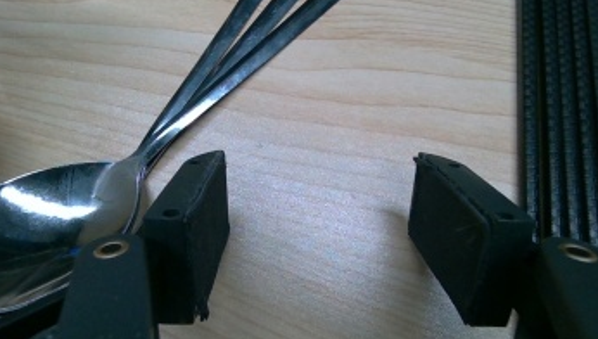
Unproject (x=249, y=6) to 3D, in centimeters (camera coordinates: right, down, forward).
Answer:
(-2.0, -6.7, 15.3)

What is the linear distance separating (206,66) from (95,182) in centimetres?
6.0

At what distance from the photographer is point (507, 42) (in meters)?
0.15

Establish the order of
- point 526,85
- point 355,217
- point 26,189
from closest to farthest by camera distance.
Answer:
point 26,189
point 355,217
point 526,85

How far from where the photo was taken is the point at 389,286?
3.96 inches

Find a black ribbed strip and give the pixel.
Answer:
(572,73)

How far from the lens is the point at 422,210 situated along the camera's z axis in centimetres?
8.9

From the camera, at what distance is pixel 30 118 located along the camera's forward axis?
4.85 inches

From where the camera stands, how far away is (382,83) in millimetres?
135

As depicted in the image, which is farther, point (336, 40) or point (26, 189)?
point (336, 40)

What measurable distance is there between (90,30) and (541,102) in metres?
0.17

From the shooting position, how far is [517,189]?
116 millimetres

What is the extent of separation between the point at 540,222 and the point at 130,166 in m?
0.12

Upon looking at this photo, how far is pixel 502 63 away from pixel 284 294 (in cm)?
11.7

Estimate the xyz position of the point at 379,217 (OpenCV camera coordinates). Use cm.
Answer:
(2.3, 1.4, 11.0)

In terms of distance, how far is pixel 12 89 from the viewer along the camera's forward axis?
5.09 inches

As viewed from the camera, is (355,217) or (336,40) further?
(336,40)

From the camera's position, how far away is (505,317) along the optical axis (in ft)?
0.23
